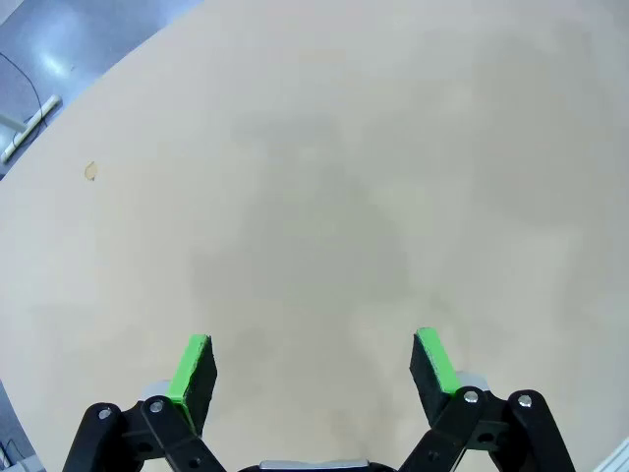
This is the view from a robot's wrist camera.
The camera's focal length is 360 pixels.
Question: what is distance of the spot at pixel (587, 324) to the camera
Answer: about 226 millimetres

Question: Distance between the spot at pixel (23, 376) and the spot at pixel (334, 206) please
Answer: about 372 millimetres

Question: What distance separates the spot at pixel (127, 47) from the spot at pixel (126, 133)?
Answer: about 1543 millimetres

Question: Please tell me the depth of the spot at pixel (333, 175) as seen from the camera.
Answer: about 262 millimetres

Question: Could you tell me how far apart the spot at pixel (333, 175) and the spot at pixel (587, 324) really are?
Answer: about 243 millimetres

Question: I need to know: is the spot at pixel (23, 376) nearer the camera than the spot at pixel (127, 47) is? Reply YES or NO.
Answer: YES

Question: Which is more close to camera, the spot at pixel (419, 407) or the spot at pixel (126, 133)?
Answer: the spot at pixel (419, 407)

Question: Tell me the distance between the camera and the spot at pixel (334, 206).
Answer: about 259 millimetres

